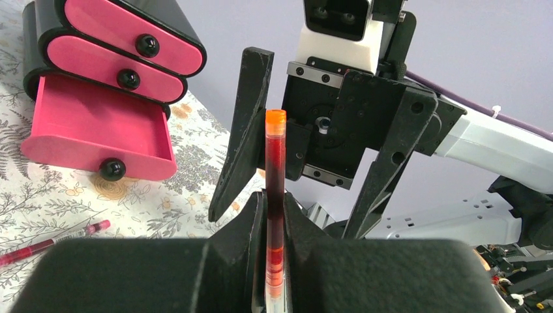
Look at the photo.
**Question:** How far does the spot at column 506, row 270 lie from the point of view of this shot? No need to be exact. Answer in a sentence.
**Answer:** It's roughly 1120 mm from the lens.

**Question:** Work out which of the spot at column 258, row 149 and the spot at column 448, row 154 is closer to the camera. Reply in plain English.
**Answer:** The spot at column 258, row 149, by the look of it.

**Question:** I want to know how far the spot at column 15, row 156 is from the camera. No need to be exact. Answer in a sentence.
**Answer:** The camera is 311 mm from the spot at column 15, row 156.

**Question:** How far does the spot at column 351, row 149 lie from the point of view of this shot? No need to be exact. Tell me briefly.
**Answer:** 217 mm from the camera.

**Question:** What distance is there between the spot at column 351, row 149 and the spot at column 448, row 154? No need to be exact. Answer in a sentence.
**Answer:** My estimate is 156 mm.

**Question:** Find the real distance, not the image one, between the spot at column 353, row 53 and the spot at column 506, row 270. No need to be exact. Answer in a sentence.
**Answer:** It's about 1373 mm.

